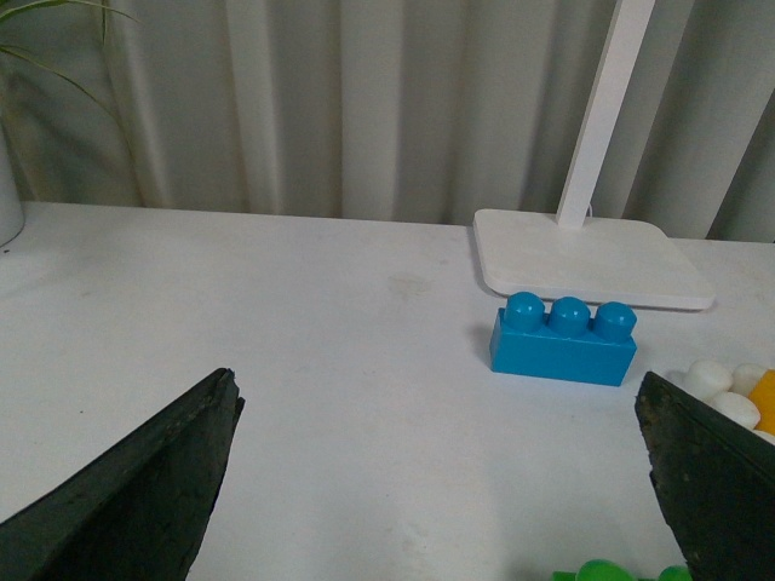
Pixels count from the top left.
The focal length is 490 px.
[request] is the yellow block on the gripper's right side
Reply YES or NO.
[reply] YES
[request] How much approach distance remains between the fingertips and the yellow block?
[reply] 6.3 in
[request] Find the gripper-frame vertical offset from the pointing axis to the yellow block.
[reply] down by 5.8 in
